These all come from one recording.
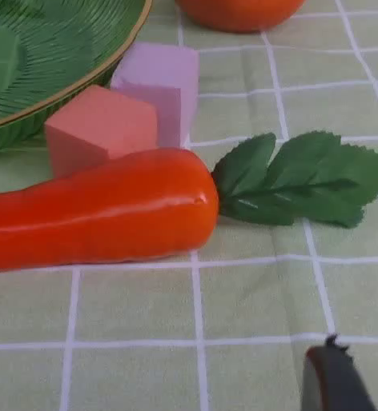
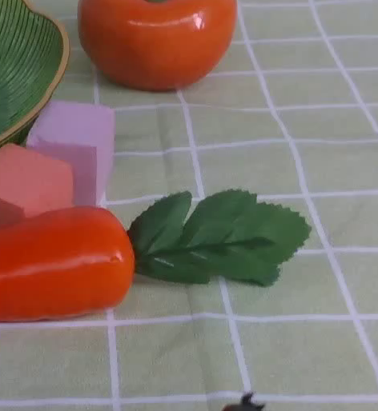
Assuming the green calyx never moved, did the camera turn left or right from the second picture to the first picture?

Left.

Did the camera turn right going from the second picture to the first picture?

No.

